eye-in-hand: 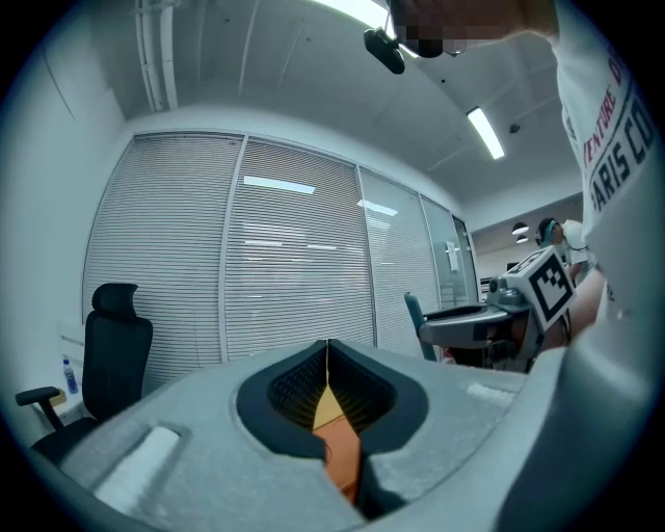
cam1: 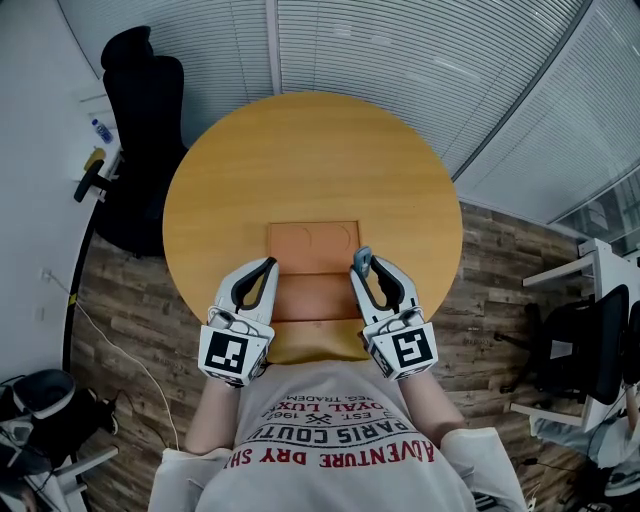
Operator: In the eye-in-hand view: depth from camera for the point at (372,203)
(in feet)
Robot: ~5.0 feet
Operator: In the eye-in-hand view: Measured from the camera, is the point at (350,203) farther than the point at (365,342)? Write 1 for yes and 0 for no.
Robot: 1
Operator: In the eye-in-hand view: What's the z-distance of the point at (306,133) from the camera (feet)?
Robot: ~4.3 feet
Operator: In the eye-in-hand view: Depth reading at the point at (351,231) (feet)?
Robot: ~4.3 feet
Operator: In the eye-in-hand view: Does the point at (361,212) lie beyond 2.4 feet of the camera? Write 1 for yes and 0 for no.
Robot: 1
